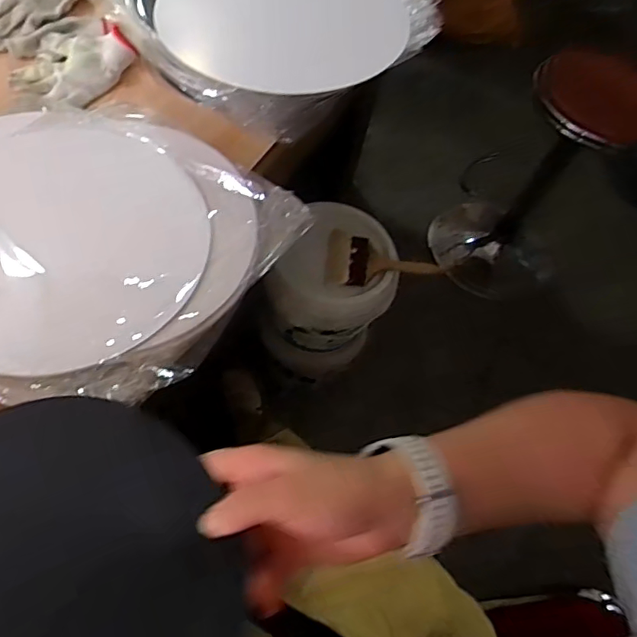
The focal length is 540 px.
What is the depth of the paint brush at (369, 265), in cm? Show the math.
Edge pixels: (328, 242), (443, 274)
Actual size across the view ≈ 22.3 cm
Size in the image = √((443 − 328)² + (274 − 242)²) = 119 px
Distance from the camera = focal length × actual size ÷ size in the image = 540 × 22.3 ÷ 119 = 101.2 cm
